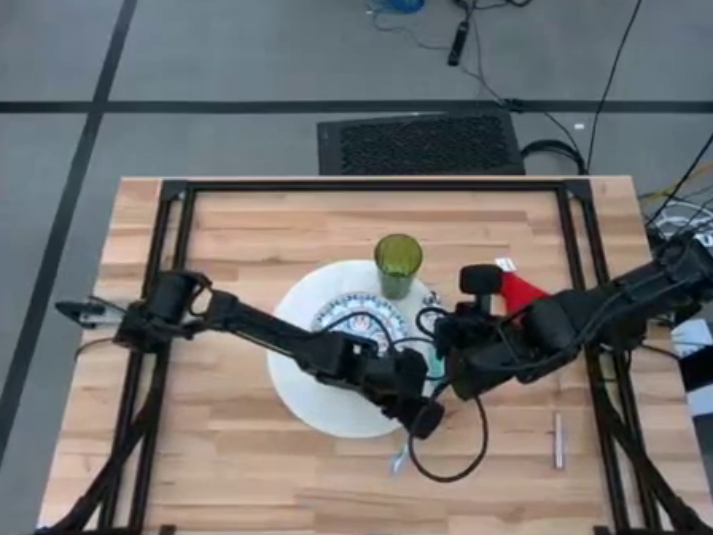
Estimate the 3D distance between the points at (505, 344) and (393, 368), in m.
0.180
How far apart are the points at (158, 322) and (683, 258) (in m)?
0.676
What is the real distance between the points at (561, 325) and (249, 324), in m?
0.401
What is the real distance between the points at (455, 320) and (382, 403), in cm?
22.5
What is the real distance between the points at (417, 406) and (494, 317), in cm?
21.5
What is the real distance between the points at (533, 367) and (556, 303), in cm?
7.9
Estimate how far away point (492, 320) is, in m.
0.693
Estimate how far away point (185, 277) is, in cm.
71.9
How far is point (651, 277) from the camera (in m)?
0.601
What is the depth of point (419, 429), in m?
0.788
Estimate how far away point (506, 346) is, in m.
0.609
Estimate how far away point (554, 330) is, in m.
0.569
